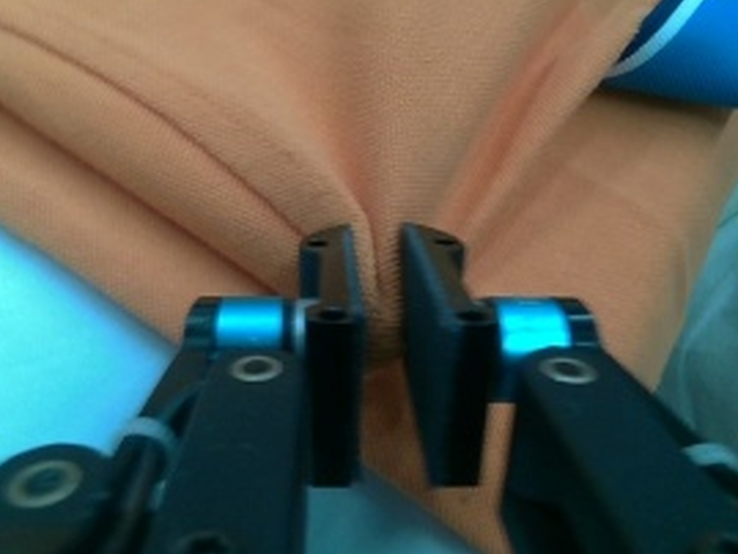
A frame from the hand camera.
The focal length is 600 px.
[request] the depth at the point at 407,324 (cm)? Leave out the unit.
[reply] 10.5
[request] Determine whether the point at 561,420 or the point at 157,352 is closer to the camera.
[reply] point at 561,420
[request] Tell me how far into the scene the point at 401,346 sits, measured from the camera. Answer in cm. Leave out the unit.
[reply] 10.9
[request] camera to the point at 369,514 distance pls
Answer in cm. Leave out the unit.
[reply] 9.9
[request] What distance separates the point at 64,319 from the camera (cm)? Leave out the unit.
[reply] 10.9
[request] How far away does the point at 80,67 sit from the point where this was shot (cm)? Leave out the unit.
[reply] 11.5
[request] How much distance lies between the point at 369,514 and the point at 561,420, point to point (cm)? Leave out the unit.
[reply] 4.6
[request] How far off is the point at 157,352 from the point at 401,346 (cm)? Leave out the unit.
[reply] 4.3
